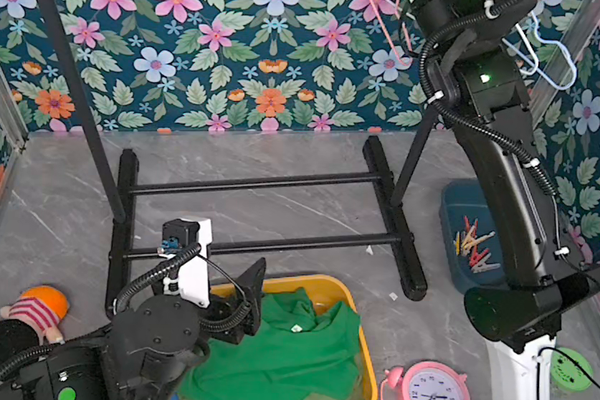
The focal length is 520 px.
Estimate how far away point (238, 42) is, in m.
1.087
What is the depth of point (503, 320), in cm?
55.7
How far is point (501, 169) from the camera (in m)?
0.529
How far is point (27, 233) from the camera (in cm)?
107.6
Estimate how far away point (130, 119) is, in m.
1.235
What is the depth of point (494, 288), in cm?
58.5
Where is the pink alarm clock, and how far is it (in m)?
(416, 398), 0.831 m
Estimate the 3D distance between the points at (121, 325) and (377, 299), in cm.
63.9
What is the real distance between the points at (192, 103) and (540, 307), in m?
0.857
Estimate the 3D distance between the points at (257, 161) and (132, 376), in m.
0.765
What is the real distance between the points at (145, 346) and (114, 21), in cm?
78.2
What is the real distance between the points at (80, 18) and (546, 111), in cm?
102.3
